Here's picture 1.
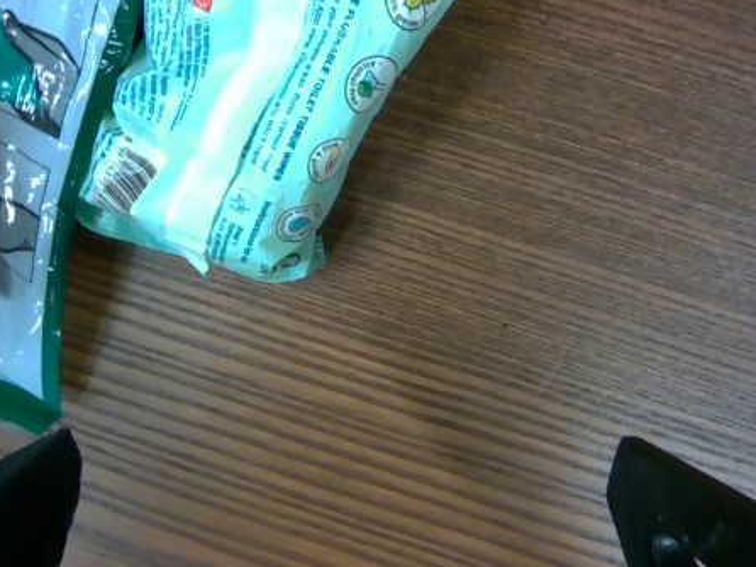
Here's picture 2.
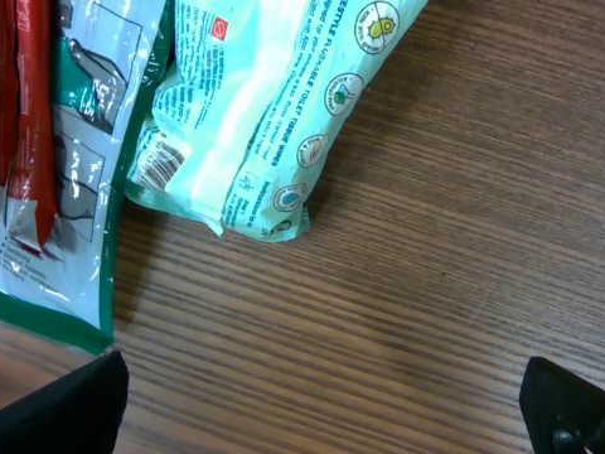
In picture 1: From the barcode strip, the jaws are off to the right as seen in the photo.
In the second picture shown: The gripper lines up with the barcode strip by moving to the left.
